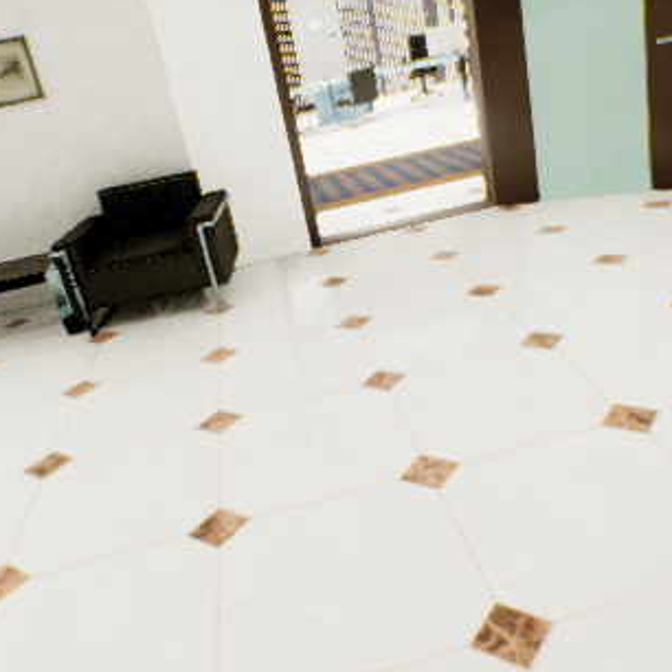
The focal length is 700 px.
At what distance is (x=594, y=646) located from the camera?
1.71 metres

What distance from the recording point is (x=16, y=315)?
17.1 feet

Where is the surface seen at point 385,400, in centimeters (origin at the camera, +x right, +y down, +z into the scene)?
(21, 27, 300)

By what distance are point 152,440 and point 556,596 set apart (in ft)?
6.08

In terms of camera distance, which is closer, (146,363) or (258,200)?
(146,363)

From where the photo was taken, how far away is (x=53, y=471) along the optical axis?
3.01 meters

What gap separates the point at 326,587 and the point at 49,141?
155 inches

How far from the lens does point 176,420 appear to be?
321cm

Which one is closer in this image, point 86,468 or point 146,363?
point 86,468

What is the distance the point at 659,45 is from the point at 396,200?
2443 millimetres

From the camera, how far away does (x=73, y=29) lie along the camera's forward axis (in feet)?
15.0

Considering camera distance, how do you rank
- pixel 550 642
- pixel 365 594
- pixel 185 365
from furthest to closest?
pixel 185 365
pixel 365 594
pixel 550 642

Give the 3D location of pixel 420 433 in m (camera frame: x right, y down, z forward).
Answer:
(0.33, 0.37, 2.71)

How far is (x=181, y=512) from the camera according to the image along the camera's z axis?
8.38 feet

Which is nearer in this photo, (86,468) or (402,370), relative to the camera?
(86,468)

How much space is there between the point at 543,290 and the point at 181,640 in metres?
2.56

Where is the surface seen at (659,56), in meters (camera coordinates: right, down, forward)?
(2.15, -1.86, 4.57)

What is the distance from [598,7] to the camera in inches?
198

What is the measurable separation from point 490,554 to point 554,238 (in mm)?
2894

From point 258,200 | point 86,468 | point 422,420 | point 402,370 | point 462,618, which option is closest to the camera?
point 462,618

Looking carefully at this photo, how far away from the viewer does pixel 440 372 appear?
313 cm

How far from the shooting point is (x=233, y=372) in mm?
3573

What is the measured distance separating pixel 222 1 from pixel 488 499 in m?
3.86
